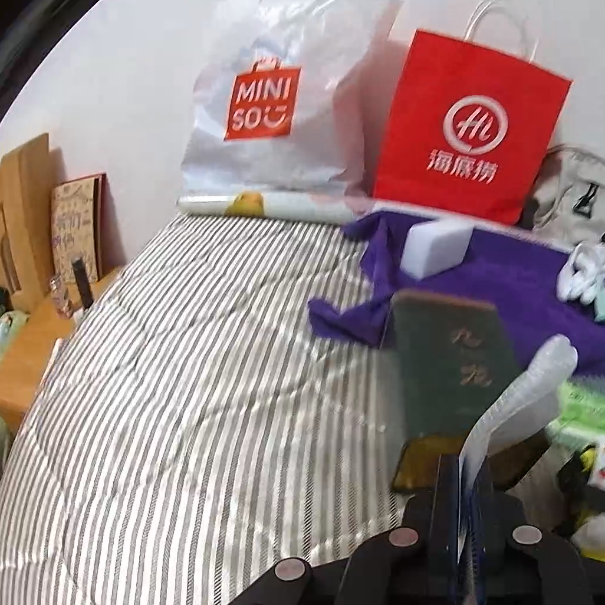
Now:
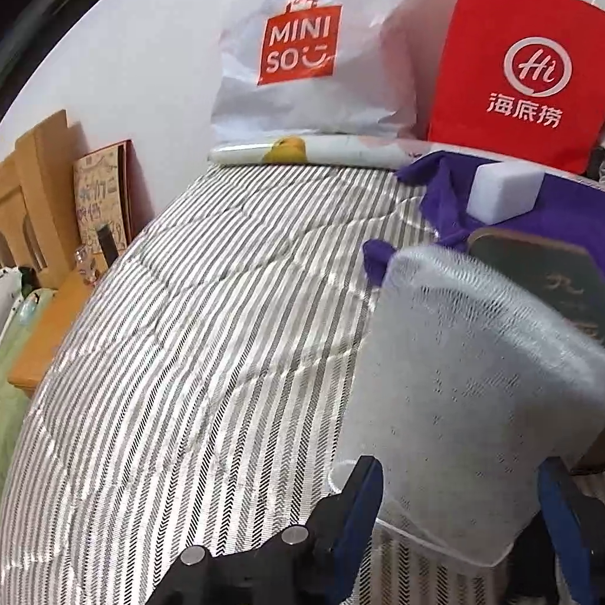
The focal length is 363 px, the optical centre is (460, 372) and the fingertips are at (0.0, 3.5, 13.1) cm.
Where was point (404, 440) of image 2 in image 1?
[338, 464]
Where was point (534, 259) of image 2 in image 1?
[443, 317]
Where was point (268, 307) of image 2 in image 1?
[229, 353]
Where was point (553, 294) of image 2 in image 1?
[453, 347]
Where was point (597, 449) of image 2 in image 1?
[491, 474]
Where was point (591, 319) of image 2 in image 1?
[483, 366]
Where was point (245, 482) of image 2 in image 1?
[212, 495]
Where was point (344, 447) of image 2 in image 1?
[290, 469]
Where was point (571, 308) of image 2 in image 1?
[466, 358]
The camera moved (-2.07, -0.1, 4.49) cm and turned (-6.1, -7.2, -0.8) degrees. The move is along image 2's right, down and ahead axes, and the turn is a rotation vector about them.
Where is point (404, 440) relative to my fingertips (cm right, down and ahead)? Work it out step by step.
Match in image 1: (338, 464)
Lens distortion: too large to triangulate
Depth ≈ 12.2 cm
Right of the camera = (x − centre x) × depth / focal length = (404 − 460) × 12.2 / 363 = -1.9 cm
Down from the camera = (y − centre y) × depth / focal length = (440 − 372) × 12.2 / 363 = 2.3 cm
From the fingertips = (right, down, depth) − fingertips = (-1.9, 2.3, 12.2) − (0.0, 3.5, 13.1) = (-1.9, -1.2, -0.9) cm
Is that point where the fingertips would close? maybe
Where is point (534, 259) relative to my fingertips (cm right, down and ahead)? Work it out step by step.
Match in image 1: (443, 317)
Lens distortion: too large to triangulate
Depth ≈ 17.8 cm
Right of the camera ≈ 3.8 cm
Down from the camera ≈ -5.8 cm
From the fingertips = (right, down, depth) − fingertips = (3.8, -5.8, 17.8) − (0.0, 3.5, 13.1) = (3.8, -9.3, 4.7) cm
Is that point where the fingertips would close? no
